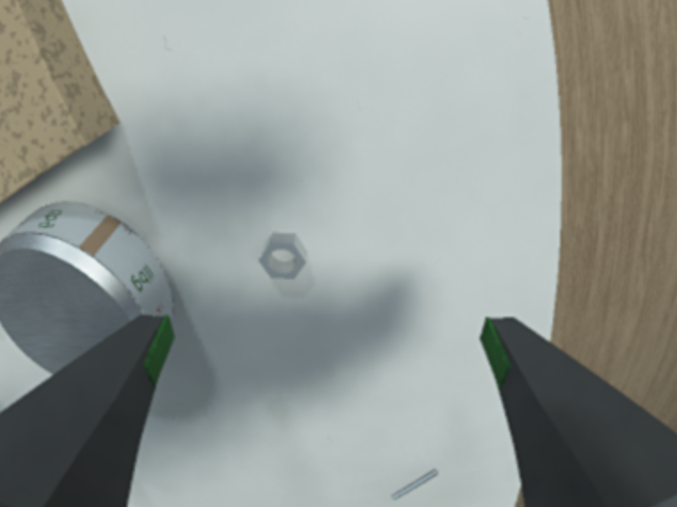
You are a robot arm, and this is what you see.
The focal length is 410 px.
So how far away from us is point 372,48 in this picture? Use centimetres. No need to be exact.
12
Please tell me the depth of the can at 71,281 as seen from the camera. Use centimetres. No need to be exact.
13
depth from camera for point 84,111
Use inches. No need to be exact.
4
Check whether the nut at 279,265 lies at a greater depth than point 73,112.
yes
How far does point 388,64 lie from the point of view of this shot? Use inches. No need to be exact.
5
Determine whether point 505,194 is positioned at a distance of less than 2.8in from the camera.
no
